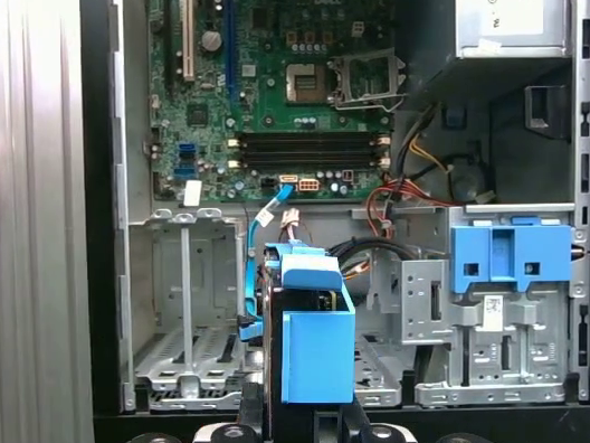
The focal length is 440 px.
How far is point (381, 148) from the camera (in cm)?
43.8
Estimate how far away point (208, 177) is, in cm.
44.9
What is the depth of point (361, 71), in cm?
44.2
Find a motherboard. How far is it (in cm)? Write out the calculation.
Location: (276, 66)
Edge pixels: (151, 78), (400, 83)
Apparent size = √((400 - 151)² + (83 - 78)²) = 249 px
Physical size ≈ 24.6 cm
Depth = focal length · physical size / apparent size = 440 · 24.6 / 249 = 43.5 cm
